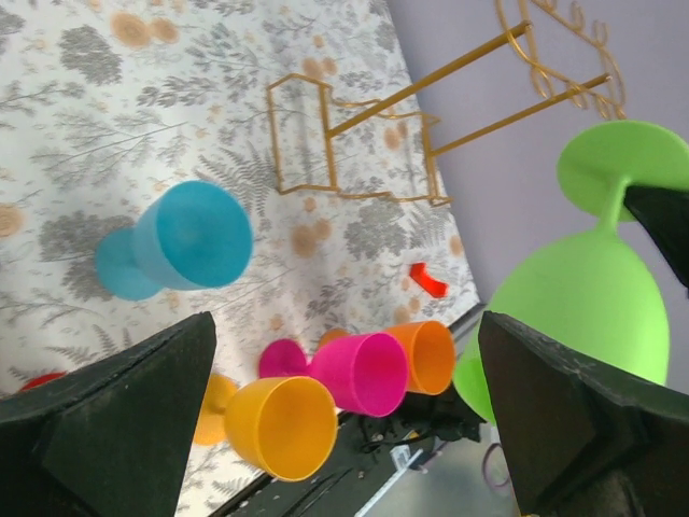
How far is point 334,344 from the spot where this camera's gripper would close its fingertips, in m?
0.35

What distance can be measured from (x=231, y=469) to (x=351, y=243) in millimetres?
343

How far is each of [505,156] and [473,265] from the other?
0.22 meters

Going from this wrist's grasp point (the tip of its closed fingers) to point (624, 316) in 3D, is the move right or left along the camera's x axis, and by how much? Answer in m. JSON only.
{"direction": "right", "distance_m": 0.112}

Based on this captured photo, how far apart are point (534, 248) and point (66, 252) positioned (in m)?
0.72

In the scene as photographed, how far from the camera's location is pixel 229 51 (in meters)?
0.60

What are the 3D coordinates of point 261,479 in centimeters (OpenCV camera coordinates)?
(-9.8, 25.9, 54.0)

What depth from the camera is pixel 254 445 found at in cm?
36.2

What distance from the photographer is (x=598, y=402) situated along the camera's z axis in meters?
0.08

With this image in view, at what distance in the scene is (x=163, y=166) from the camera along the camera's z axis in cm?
51.8

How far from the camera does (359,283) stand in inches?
27.42

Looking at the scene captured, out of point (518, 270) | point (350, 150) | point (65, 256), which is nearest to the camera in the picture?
point (518, 270)

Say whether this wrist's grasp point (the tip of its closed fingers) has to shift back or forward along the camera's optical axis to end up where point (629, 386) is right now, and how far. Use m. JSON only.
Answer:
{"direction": "back", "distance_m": 0.066}

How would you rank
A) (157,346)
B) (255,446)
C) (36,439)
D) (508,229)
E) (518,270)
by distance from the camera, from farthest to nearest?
(508,229) > (255,446) > (518,270) > (157,346) > (36,439)

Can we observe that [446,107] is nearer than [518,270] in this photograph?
No

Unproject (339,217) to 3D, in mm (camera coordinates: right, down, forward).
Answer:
(-7, -61, 689)

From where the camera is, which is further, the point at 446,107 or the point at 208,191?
the point at 446,107

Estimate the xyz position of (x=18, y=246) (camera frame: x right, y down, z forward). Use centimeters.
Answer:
(-29.0, -1.1, 41.6)

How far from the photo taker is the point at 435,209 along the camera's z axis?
85.9 centimetres

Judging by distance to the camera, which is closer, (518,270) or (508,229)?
(518,270)

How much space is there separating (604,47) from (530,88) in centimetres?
12.0

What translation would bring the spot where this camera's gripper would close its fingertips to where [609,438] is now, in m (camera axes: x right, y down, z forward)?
(0.041, 0.009, -0.077)

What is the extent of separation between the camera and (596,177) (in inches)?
11.02

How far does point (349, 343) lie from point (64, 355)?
26.6 cm

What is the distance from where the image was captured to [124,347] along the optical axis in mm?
462

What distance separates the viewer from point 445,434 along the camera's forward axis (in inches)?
25.76

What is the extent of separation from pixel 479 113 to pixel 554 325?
28.38 inches
